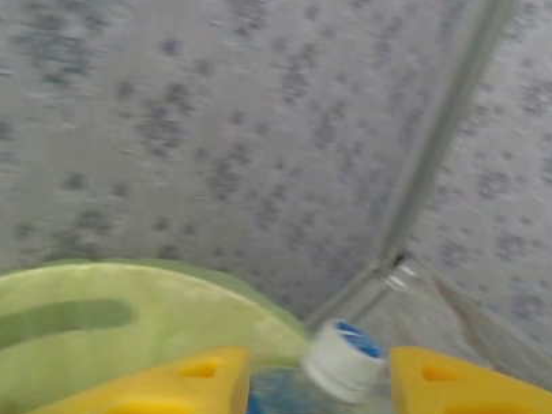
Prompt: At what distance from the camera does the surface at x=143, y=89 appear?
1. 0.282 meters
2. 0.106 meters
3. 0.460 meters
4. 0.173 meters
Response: 1

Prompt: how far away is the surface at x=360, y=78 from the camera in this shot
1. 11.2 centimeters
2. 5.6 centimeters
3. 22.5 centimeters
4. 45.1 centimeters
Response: 4

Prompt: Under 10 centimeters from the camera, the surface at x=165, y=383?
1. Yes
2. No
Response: 1

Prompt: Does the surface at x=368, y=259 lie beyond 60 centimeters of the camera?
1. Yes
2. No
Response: 1

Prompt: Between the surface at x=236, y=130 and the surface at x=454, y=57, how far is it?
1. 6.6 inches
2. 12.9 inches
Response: 2

